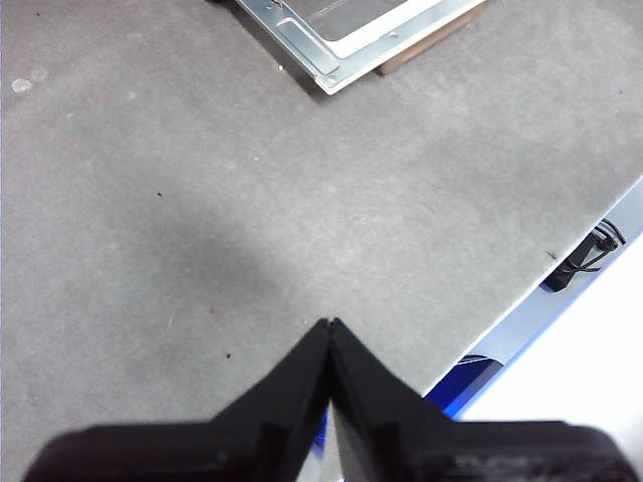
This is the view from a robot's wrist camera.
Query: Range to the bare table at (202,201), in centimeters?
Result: The depth is 37.7 centimeters.
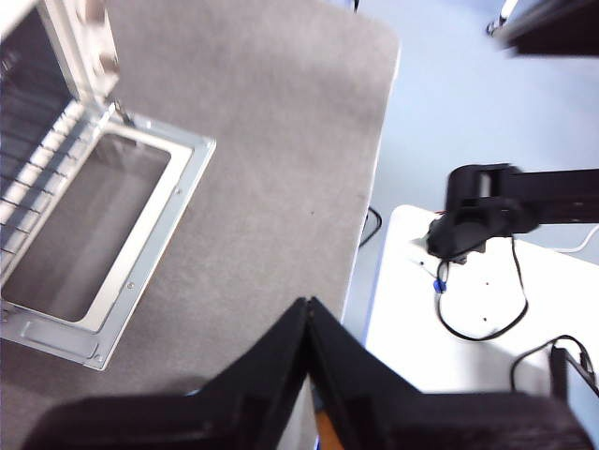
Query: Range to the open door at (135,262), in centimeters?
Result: The depth is 44.6 centimeters.
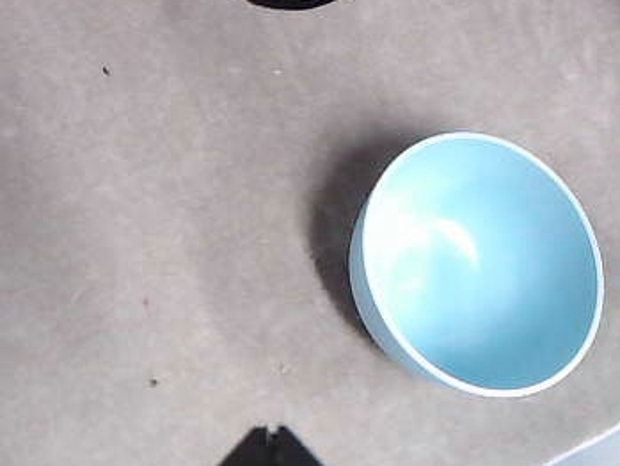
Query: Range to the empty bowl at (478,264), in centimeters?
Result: The depth is 41.1 centimeters.
